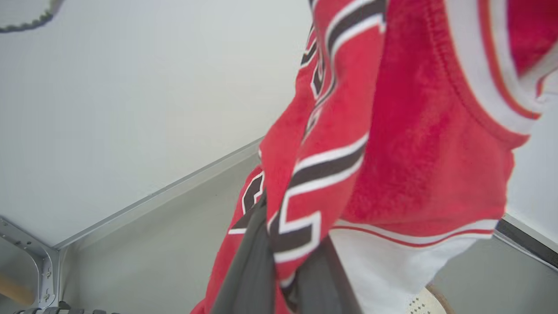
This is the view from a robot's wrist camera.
What's the distance to the surface at (276, 108) from the camera position?
0.620 m
Camera-to-surface at (159, 17) range?
0.419 m
So how far away from us is the surface at (178, 45) in this picture?
0.451 m
